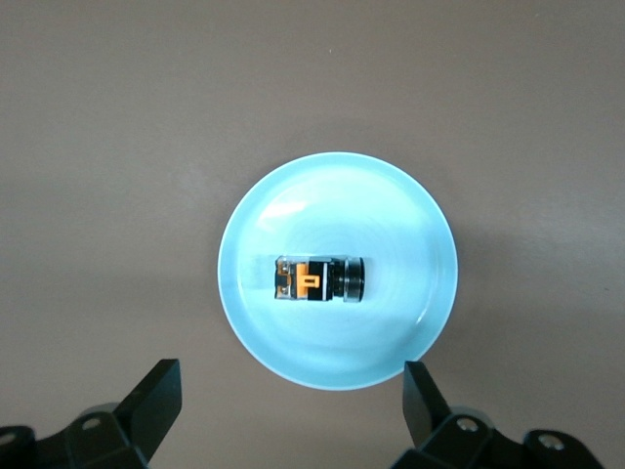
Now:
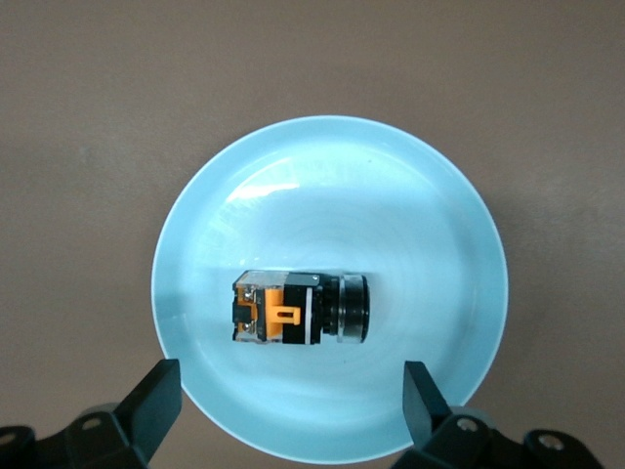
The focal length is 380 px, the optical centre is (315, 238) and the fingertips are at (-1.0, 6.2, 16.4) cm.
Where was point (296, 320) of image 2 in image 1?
[317, 284]
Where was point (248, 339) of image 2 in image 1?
[284, 298]
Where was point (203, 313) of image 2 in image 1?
[252, 284]
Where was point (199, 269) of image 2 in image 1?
[248, 255]
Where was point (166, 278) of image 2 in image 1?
[227, 260]
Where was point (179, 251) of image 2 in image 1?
[235, 242]
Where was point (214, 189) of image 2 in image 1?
[260, 199]
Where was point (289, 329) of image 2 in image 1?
[312, 291]
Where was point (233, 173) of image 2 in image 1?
[273, 189]
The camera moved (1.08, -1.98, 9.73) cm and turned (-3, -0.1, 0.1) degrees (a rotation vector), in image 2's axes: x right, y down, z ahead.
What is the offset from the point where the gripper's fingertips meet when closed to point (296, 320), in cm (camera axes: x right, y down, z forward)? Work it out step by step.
In image 1: (317, 284)
Lens distortion: small
Corrected for the turn = (317, 284) rotated by (3, 0.1, -0.1) degrees = (318, 264)
Disparity in y = 264 - 320 = -56 px
Pixels from centre = 264 - 238 = 26 px
Depth = (focal length × move down - pixels from centre × move ahead) / disparity = (380 × (-1.98) - 26 × 9.73) / (-56) = (-752.4 - 252.98) / (-56) = -1005.38 / (-56) = 18.0 cm
Right of the camera = (x - centre x) × depth / focal length = (296 - 315) × 18.0 / 380 = -0.9 cm
Down from the camera = (y - centre y) × depth / focal length = (320 - 238) × 18.0 / 380 = 3.9 cm
Offset = (right, down, depth) - fingertips = (-0.9, 3.9, 18.0) - (-1.0, 6.2, 16.4) = (0.1, -2.3, 1.6) cm
Between the fingers? no
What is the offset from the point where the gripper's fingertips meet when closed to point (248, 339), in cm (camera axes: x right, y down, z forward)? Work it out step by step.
In image 1: (284, 298)
Lens distortion: small
Corrected for the turn = (284, 298) rotated by (3, 0.1, -0.1) degrees = (285, 278)
Disparity in y = 278 - 339 = -61 px
Pixels from centre = 278 - 238 = 40 px
Depth = (focal length × move down - pixels from centre × move ahead) / disparity = (380 × (-1.98) - 40 × 9.73) / (-61) = (-752.4 - 389.2) / (-61) = -1141.6 / (-61) = 18.7 cm
Right of the camera = (x - centre x) × depth / focal length = (248 - 315) × 18.7 / 380 = -3.3 cm
Down from the camera = (y - centre y) × depth / focal length = (339 - 238) × 18.7 / 380 = 5.0 cm
Offset = (right, down, depth) - fingertips = (-3.3, 5.0, 18.7) - (-1.0, 6.2, 16.4) = (-2.3, -1.2, 2.3) cm
Between the fingers? no
